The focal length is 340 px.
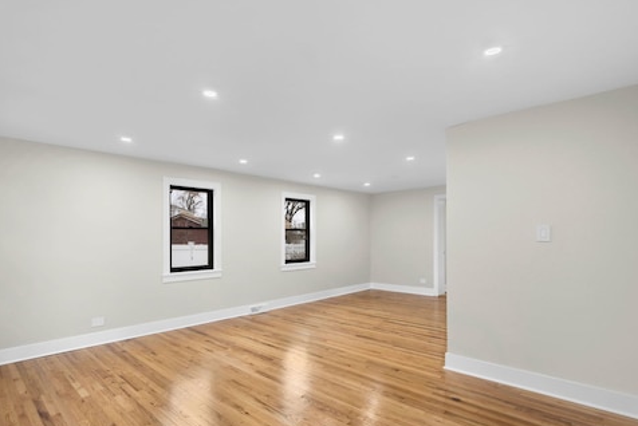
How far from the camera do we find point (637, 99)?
2.46m

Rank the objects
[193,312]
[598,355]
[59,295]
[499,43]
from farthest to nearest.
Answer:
1. [193,312]
2. [59,295]
3. [598,355]
4. [499,43]

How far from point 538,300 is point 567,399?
0.78 m

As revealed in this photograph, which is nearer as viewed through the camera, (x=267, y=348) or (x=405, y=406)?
(x=405, y=406)

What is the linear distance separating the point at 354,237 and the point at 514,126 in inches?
202

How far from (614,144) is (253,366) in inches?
140

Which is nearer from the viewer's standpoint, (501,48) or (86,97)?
(501,48)

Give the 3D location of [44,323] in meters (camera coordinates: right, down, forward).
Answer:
(-3.04, 1.24, 3.65)

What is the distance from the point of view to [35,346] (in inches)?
140

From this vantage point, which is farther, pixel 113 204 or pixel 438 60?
pixel 113 204

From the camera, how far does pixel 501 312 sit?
9.56ft

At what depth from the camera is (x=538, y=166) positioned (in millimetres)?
2829

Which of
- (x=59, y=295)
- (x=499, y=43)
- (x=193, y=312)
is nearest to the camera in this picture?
(x=499, y=43)

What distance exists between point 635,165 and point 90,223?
5272 millimetres

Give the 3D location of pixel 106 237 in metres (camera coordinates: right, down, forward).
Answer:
(-2.65, 0.32, 4.19)

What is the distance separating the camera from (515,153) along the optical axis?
9.67 ft

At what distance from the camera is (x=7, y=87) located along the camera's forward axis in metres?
2.46

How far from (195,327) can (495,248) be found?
13.2 feet

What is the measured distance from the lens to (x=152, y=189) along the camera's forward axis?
4.66 metres

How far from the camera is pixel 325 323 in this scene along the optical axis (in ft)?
16.5

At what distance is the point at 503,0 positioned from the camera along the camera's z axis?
1.59 meters

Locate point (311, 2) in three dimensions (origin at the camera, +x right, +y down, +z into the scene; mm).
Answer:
(-35, -942, 1602)

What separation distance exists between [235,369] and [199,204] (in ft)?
9.37
